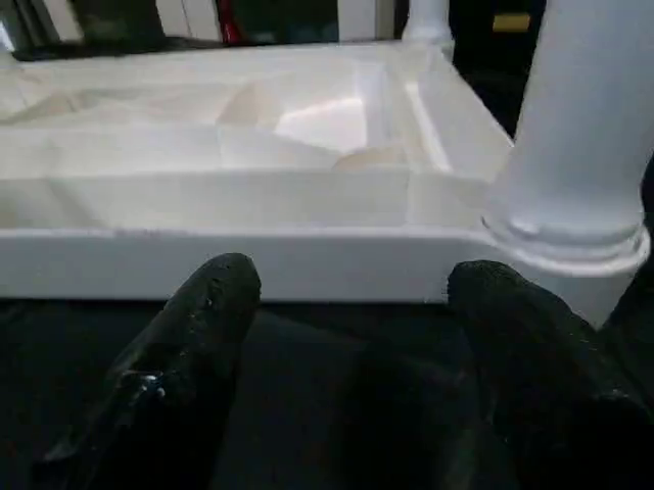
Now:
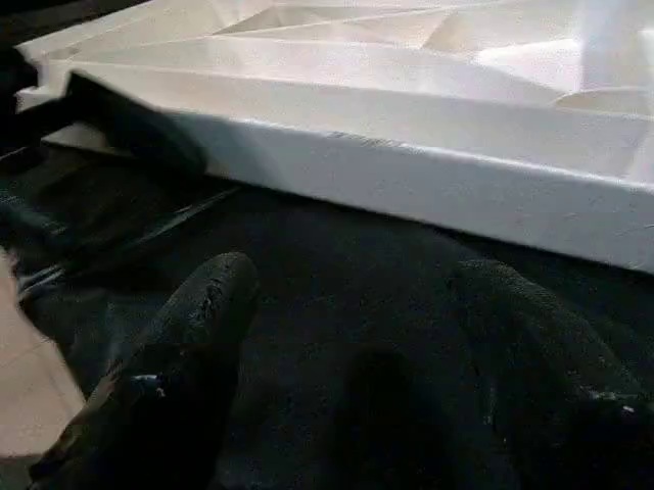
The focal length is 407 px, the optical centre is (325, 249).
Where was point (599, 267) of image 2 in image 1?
[403, 303]
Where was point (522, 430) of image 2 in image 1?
on the gripper
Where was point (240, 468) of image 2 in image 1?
out of view
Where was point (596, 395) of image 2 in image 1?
on the gripper
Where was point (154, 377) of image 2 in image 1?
on the gripper
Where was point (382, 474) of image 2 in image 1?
out of view
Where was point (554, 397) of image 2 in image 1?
on the gripper
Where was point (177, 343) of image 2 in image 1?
on the gripper
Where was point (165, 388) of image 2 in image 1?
on the gripper
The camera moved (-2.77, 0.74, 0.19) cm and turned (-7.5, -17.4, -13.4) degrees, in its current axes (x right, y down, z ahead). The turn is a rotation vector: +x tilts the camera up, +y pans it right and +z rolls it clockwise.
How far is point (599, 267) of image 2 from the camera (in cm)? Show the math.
In image 1: (403, 303)
Lens distortion: small
Without the rotation = (403, 303) rotated by (7.5, 17.4, 13.4) degrees = (530, 286)
Shift in x = 530 - 599 = -69 px
Pixels from centre = 530 - 325 = 205 px
Depth = (focal length × move right - pixels from centre × move ahead) / shift = (407 × (-2.77) - 205 × 0.19) / (-69) = (-1127.39 - 38.95) / (-69) = -1166.34 / (-69) = 16.9 cm
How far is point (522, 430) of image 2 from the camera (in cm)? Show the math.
In image 1: it moves with the camera, so can't triangulate
Depth ≈ 7.4 cm
